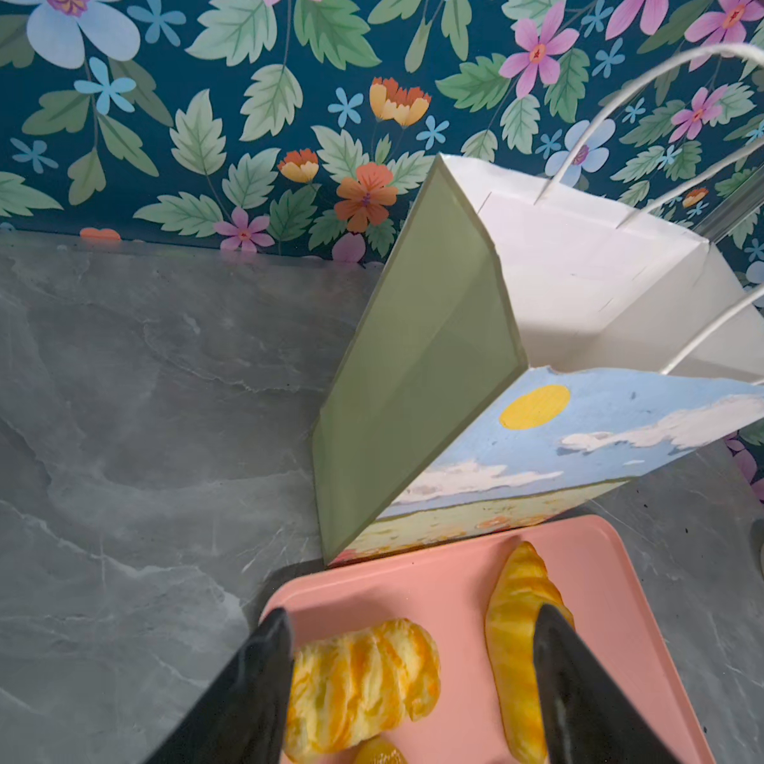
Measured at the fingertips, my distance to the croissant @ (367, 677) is 22.1 centimeters.
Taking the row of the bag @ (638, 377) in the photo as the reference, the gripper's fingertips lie below it.
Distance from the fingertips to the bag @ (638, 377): 13.1 centimeters.
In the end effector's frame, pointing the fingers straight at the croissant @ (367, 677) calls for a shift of 2.9 centimeters to the left and 19.1 centimeters down.
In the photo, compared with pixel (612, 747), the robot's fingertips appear higher.
